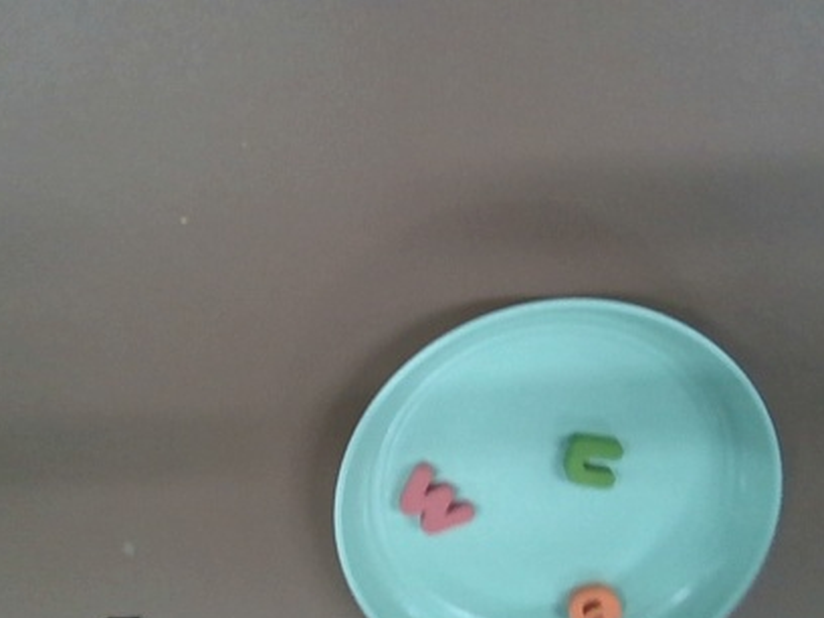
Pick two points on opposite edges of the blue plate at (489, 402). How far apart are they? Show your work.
True size ≈ 19.7 cm
Opposite edges: (348, 582), (764, 410)
Apparent size = sqrt((764 - 348)^2 + (582 - 410)^2) = 450 px
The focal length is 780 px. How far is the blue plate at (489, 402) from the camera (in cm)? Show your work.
Distance = focal length * true size / apparent size = 780 * 19.7 / 450 = 34.1 cm
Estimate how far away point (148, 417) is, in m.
0.347
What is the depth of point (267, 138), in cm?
31.0
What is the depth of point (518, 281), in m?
0.335
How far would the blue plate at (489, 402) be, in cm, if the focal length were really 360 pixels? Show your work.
Distance = focal length * true size / apparent size = 360 * 19.7 / 450 = 15.8 cm
